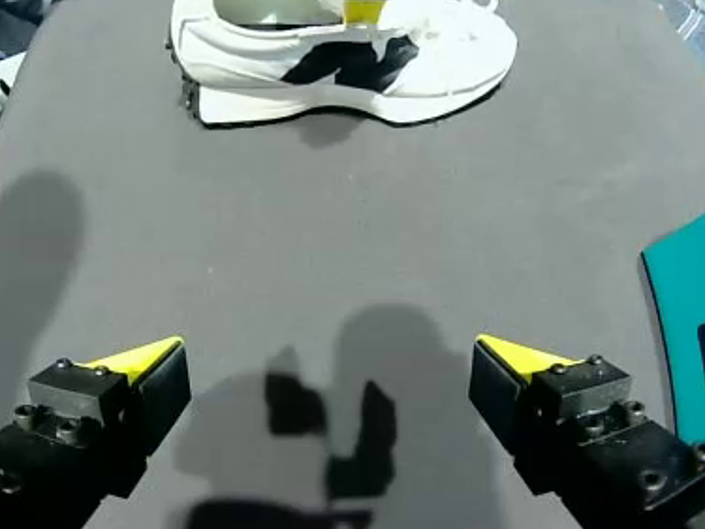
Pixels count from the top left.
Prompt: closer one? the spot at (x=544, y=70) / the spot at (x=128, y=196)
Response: spot at (x=128, y=196)

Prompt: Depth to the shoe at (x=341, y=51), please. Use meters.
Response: 0.244

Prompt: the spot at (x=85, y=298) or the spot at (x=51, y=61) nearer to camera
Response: spot at (x=85, y=298)

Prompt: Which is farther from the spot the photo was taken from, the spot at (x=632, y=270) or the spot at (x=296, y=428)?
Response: spot at (x=632, y=270)

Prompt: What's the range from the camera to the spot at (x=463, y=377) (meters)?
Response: 0.256

